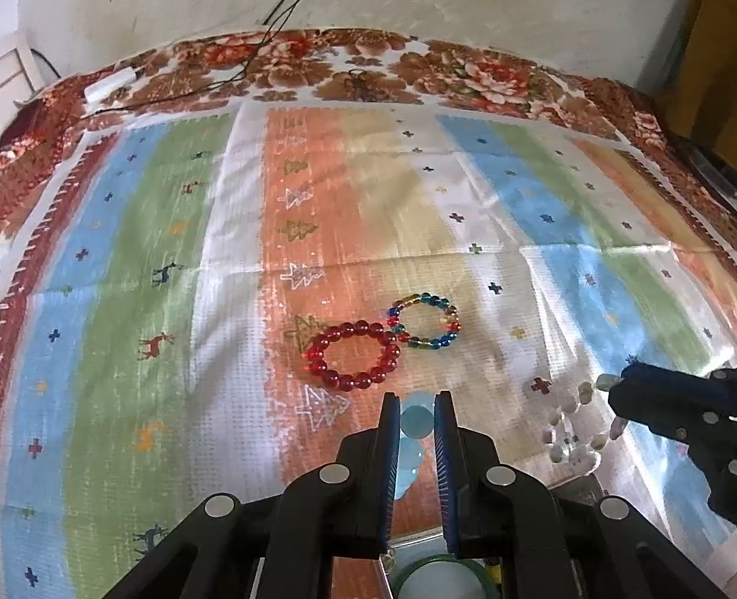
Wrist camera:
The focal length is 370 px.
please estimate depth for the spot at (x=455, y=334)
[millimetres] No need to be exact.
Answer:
Seen from the camera, the spot at (x=455, y=334) lies at a depth of 325 mm.
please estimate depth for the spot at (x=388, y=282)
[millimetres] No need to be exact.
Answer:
Seen from the camera, the spot at (x=388, y=282) lies at a depth of 362 mm.
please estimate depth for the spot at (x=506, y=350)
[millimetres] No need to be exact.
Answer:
Seen from the camera, the spot at (x=506, y=350) lies at a depth of 322 mm.
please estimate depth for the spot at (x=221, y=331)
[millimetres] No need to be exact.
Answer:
Seen from the camera, the spot at (x=221, y=331) lies at a depth of 303 mm.
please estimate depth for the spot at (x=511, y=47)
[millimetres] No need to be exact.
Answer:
Seen from the camera, the spot at (x=511, y=47) lies at a depth of 864 mm.
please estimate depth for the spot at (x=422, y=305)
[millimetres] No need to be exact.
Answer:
Seen from the camera, the spot at (x=422, y=305) lies at a depth of 348 mm.
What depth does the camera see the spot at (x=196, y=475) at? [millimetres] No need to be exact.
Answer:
The distance from the camera to the spot at (x=196, y=475) comes out to 220 mm.
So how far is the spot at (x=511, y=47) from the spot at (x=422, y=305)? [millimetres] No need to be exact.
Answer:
The straight-line distance between the spot at (x=511, y=47) and the spot at (x=422, y=305) is 990 mm.
